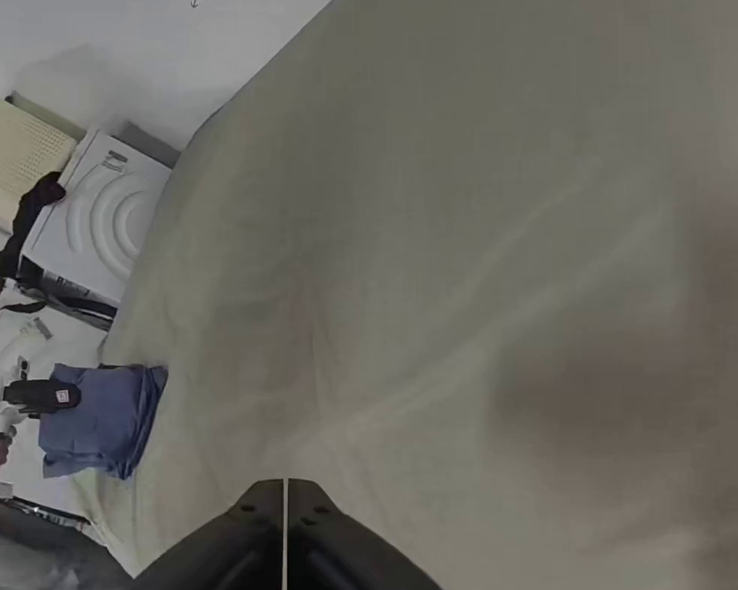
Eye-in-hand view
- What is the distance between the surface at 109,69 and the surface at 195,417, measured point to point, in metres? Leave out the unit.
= 1.334
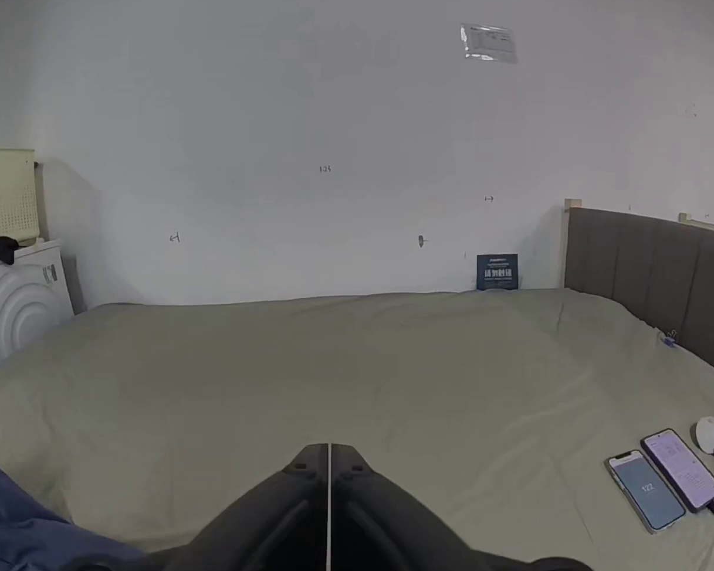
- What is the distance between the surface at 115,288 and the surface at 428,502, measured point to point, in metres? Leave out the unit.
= 1.535
